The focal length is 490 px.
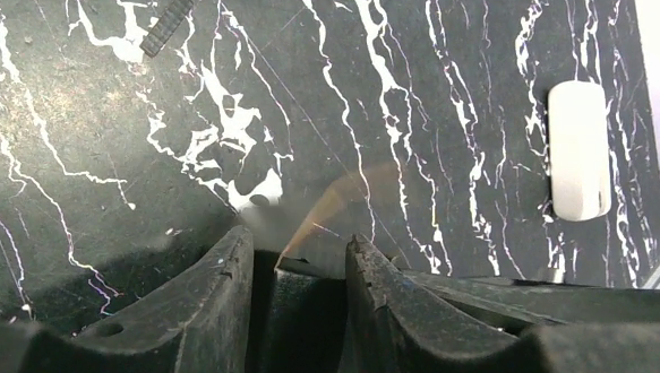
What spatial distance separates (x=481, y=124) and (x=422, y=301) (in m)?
0.257

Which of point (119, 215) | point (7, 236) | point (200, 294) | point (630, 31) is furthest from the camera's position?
point (630, 31)

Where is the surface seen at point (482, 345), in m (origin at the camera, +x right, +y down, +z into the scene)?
(0.022, 0.022, 0.070)

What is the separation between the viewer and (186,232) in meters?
0.192

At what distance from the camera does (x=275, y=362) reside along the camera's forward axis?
13.3cm

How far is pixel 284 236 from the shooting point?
223 millimetres

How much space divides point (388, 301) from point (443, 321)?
1.3 cm

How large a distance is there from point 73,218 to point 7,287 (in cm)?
2.9

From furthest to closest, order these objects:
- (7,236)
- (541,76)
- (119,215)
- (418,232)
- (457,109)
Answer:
(541,76) → (457,109) → (418,232) → (119,215) → (7,236)

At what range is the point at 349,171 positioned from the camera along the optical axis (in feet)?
0.819

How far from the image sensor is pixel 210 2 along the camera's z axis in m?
0.200

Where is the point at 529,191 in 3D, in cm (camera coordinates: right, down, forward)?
(14.6, 0.4, 36.6)

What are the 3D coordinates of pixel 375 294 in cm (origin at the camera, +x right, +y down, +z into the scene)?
(0.9, 2.2, 9.9)

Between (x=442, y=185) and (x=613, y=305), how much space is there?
14.4 cm

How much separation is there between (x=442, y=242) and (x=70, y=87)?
0.714ft

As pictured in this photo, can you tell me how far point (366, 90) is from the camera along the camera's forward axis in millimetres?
259

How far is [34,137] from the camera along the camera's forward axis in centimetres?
15.7

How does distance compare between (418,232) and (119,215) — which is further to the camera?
(418,232)

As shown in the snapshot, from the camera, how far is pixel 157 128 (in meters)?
0.185

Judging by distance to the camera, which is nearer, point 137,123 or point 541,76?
point 137,123

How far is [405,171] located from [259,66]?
106mm

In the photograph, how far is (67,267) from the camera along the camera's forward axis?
16.3cm

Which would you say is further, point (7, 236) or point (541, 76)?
point (541, 76)
